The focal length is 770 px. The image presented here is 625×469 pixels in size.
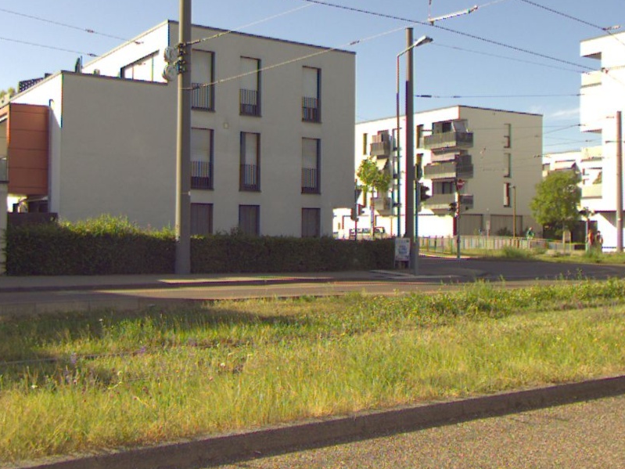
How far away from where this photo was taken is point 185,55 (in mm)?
24110

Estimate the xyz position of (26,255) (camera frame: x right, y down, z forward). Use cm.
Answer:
(-824, 61, 2129)

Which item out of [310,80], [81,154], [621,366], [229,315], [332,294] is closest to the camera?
[621,366]

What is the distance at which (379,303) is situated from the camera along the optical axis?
1333cm

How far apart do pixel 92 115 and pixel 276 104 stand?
27.3ft

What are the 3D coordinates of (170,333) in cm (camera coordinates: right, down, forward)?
(-187, 124, 997)

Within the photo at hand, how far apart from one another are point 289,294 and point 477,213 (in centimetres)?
6601

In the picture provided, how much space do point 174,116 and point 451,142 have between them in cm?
5656

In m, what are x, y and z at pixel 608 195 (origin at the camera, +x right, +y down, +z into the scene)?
(22.64, -3.02, 63.89)

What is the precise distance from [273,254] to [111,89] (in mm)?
8189

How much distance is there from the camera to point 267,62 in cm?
3153

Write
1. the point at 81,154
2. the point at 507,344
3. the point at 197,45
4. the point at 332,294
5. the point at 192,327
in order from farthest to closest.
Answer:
the point at 197,45, the point at 81,154, the point at 332,294, the point at 192,327, the point at 507,344

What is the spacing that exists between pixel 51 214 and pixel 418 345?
16.2 m

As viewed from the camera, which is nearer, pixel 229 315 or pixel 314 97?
pixel 229 315

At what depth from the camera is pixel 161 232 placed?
24.2 metres

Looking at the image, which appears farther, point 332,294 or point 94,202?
point 94,202

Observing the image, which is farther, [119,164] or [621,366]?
[119,164]

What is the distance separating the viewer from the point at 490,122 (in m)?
80.6

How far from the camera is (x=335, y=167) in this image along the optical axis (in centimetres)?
3402

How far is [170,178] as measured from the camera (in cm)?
2878

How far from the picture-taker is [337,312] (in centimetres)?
1265

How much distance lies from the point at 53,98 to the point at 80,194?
3390mm

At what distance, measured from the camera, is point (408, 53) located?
34738 mm
